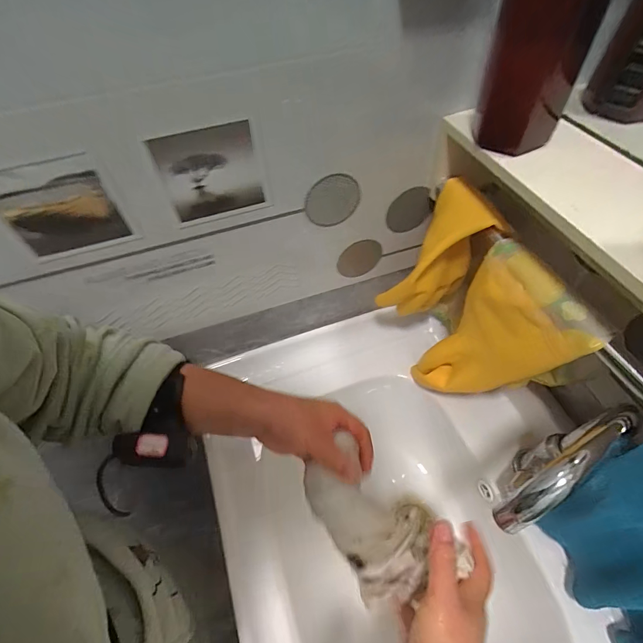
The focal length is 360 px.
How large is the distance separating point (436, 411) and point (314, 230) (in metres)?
0.344

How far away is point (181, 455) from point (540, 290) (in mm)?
372

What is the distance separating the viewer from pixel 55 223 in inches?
13.50

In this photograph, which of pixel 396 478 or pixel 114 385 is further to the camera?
pixel 396 478

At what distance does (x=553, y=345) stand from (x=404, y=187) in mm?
256

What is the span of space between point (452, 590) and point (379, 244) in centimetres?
40.4

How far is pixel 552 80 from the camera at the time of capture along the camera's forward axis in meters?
0.299

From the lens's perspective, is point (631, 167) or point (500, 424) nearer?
point (631, 167)

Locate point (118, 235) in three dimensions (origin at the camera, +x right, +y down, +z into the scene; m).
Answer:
(-0.208, -0.088, 0.373)

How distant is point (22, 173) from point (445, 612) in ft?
1.544

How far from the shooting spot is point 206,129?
335 millimetres

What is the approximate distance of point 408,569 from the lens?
32.0 centimetres

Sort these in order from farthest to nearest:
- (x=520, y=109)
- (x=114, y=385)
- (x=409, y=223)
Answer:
(x=409, y=223)
(x=114, y=385)
(x=520, y=109)

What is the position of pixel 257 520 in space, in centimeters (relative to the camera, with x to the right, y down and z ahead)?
(-9.3, 29.1, 53.2)

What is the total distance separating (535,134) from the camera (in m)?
0.333

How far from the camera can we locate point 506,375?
42.3 cm

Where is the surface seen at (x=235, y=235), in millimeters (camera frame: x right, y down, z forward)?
(-101, -101, 428)

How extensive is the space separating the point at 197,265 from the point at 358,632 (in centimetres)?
50.5

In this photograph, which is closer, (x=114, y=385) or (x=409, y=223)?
(x=114, y=385)

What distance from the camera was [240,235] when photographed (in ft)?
1.409

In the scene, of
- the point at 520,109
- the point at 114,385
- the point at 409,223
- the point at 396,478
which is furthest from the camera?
the point at 396,478

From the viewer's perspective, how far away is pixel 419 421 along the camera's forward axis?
0.589 m

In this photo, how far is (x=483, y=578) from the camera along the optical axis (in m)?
0.316
